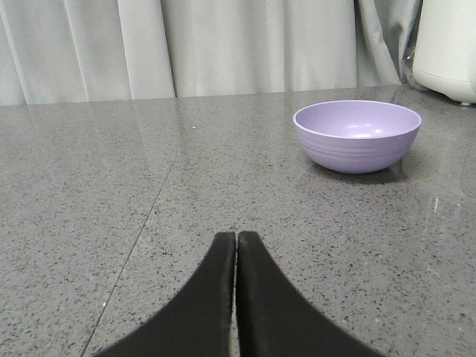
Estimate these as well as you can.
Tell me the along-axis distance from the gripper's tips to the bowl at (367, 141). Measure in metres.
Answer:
0.240
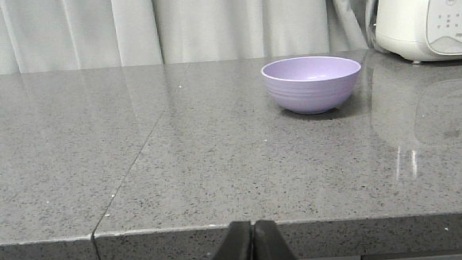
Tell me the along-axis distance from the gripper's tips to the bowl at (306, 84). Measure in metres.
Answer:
0.385
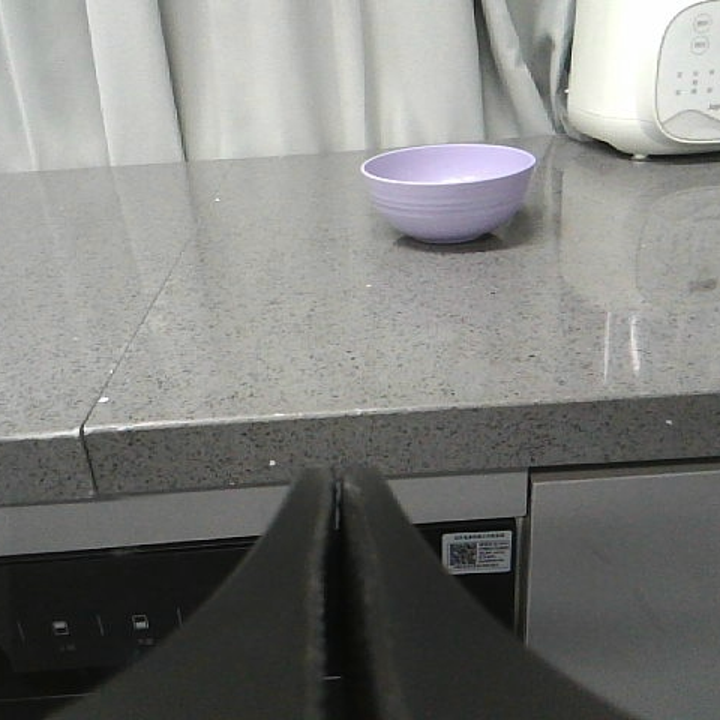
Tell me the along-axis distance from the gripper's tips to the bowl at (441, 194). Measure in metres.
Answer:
0.434
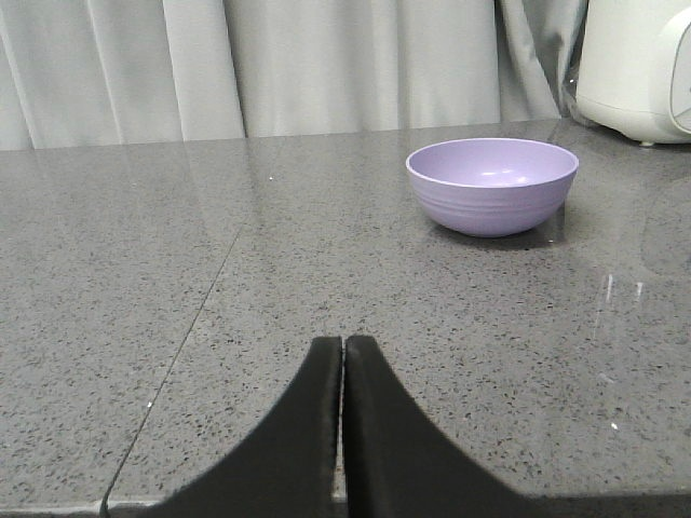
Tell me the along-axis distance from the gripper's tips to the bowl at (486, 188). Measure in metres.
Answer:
0.271
